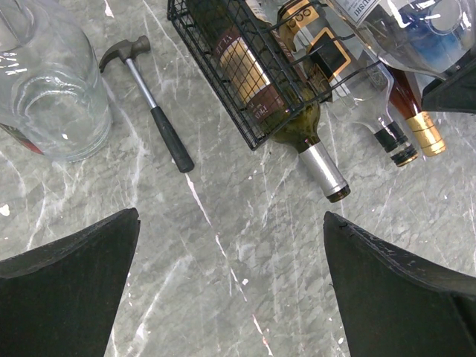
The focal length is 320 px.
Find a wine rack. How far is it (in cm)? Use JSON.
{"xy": [275, 63], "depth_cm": 33.9}
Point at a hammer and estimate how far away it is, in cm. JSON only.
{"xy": [124, 51], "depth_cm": 36.1}
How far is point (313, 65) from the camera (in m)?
0.38
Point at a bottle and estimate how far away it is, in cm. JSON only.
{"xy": [221, 18], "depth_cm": 34.6}
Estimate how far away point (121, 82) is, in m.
0.37
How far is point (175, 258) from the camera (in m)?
0.35
